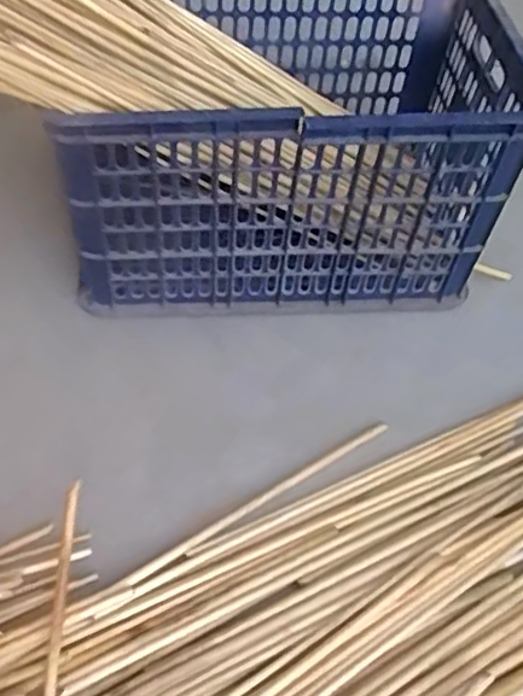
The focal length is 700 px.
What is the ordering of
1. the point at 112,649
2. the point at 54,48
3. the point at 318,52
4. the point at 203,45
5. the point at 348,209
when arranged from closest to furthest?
the point at 112,649 < the point at 54,48 < the point at 348,209 < the point at 203,45 < the point at 318,52

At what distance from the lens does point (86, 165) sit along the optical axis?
26.61 inches

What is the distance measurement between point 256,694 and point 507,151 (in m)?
0.55

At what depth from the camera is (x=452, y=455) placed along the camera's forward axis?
74.0cm

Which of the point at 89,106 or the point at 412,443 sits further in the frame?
the point at 412,443

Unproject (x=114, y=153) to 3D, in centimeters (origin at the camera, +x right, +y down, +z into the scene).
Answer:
(-14.1, -18.6, 66.0)

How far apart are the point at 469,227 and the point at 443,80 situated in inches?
9.77

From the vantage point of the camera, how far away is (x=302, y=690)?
0.58 m

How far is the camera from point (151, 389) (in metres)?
0.84

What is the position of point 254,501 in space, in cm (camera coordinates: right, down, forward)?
(-0.8, 15.2, 70.3)

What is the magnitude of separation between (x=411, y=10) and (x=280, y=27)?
0.539ft

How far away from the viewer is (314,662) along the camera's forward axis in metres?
0.59

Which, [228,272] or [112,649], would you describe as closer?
[112,649]

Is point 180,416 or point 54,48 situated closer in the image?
point 54,48

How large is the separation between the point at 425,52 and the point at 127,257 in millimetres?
486

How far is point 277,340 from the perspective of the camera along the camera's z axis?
840 millimetres

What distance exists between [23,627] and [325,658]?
25.2 cm

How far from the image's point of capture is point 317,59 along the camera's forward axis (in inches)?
36.85

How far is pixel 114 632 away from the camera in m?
0.59

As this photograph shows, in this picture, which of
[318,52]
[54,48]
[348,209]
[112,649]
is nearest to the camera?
[112,649]

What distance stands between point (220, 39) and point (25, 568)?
646 millimetres

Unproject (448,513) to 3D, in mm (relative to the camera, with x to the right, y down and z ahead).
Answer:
(181, 160, 694)

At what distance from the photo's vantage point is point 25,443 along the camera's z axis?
31.99 inches
